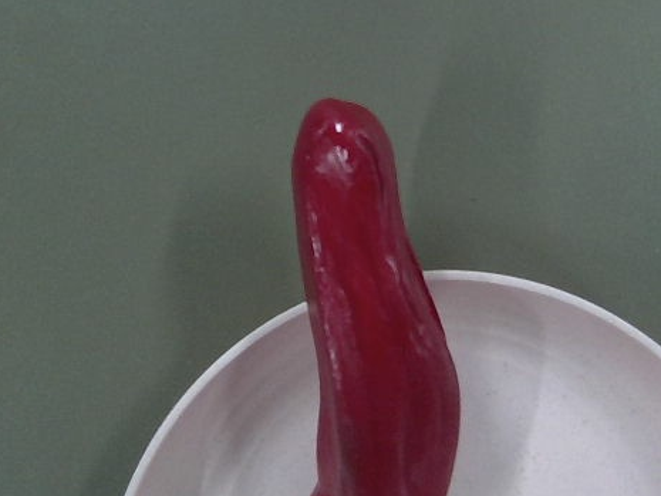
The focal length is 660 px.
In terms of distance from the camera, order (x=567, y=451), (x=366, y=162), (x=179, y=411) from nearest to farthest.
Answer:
(x=366, y=162)
(x=179, y=411)
(x=567, y=451)

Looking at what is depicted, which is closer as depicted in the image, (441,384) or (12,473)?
(441,384)

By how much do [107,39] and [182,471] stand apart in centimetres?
14.7

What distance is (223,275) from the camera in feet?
0.745

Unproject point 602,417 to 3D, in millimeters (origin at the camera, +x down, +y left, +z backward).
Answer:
(55, -88, -214)

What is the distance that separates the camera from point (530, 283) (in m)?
0.196

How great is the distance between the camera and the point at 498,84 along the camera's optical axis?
226mm

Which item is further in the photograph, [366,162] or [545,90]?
[545,90]

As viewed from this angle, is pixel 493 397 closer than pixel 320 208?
No

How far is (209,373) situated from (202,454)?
0.100 feet

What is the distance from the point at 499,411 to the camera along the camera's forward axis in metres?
0.217

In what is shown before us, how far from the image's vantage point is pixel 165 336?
22.7 centimetres

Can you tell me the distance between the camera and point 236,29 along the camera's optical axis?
230mm

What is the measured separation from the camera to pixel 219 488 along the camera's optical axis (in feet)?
0.710

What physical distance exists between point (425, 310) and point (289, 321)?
0.051 m

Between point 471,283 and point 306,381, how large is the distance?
6.3 centimetres

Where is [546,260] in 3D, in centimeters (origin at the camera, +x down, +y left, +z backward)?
(0.4, -7.4, -22.4)

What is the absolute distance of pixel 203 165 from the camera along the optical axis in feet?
0.751

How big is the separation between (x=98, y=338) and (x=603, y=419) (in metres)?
0.170

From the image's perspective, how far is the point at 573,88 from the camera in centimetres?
22.5

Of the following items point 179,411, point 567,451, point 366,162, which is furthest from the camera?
point 567,451

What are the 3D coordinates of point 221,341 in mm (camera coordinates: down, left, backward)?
(32, 37, -227)

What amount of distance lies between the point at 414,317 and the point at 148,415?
0.370ft
